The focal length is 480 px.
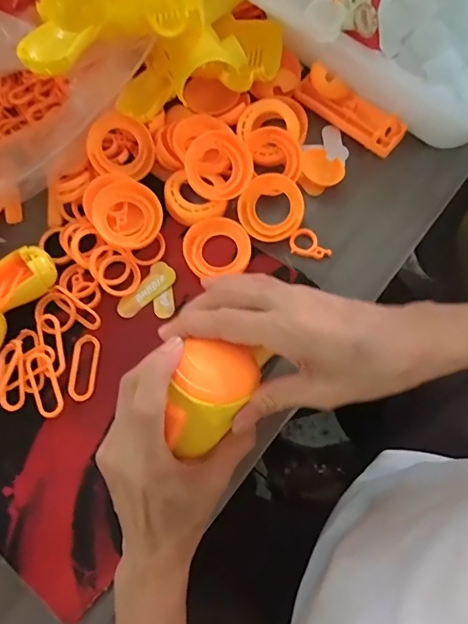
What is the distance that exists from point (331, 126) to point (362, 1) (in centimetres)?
11.5

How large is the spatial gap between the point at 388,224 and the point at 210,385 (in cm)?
25.4

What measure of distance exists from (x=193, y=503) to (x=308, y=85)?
38.1 cm

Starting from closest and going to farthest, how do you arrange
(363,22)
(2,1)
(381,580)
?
1. (381,580)
2. (363,22)
3. (2,1)

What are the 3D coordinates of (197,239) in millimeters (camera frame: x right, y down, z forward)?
(-32, -64, 424)

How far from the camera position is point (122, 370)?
1.329 ft

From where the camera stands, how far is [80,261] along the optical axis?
0.415m

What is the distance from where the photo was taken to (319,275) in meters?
0.410

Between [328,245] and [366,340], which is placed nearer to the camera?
[366,340]

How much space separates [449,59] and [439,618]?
401 mm

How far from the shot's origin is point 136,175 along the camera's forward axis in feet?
1.446

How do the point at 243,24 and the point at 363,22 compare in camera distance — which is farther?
the point at 243,24

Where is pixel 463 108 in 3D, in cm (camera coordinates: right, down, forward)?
(18.2, -16.1, 36.7)

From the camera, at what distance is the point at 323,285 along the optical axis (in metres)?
0.407

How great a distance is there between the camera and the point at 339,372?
0.821ft

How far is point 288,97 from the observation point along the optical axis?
44.6 cm

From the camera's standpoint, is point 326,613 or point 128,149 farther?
point 128,149

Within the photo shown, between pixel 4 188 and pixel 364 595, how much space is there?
1.426ft

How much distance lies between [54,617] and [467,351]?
1.128 feet

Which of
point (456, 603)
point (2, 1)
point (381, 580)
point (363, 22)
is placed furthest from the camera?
point (2, 1)

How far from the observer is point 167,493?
0.892 feet

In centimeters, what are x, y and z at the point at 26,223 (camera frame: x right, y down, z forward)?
(-19.2, -8.2, 45.0)

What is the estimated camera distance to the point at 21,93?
1.568 ft
